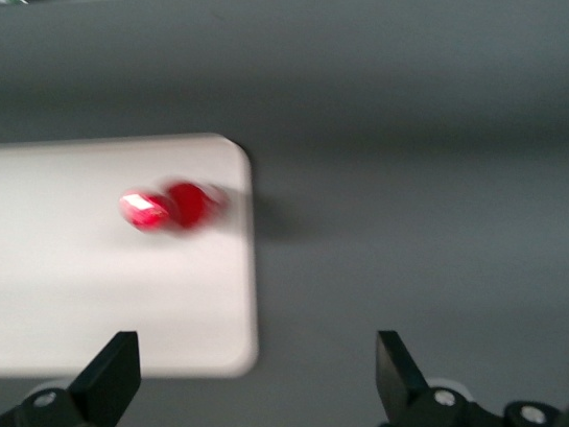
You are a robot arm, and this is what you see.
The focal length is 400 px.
### Give me the range from the camera to the surface at <268, 236>.
About 46.6 centimetres

### Where in the image do you see the tray, and how far from the camera (in cm)? It may not be in the frame, in which case answer "not visible".
<55, 275>, 47.1 centimetres

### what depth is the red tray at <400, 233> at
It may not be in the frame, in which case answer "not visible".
not visible

